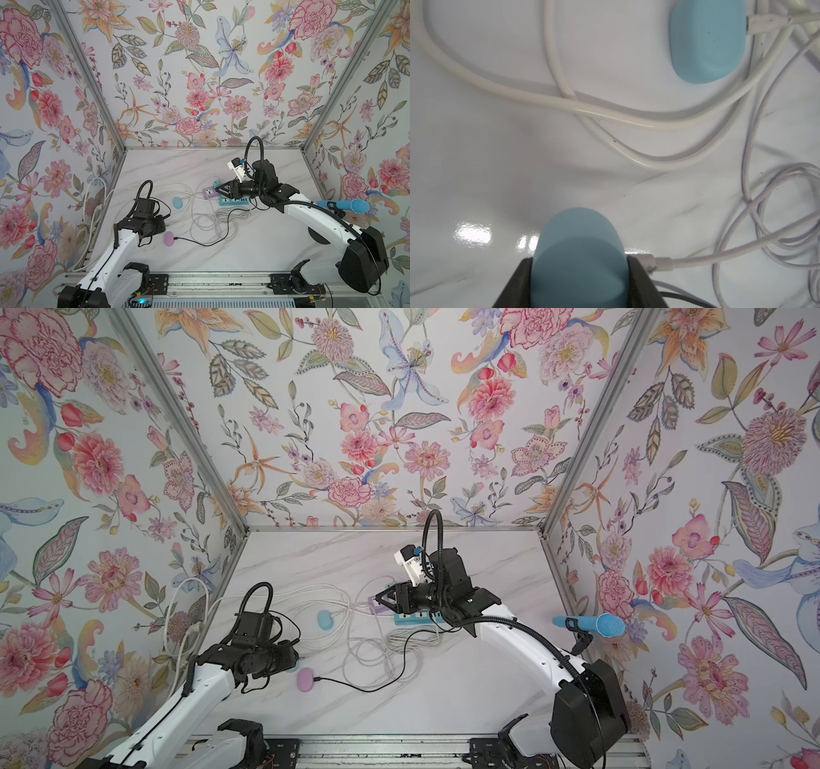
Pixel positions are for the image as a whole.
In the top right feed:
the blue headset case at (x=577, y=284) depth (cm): 7
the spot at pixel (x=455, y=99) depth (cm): 11
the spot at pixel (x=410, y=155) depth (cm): 10
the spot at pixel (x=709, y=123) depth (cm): 17
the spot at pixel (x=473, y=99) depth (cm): 11
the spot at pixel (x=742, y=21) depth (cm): 14
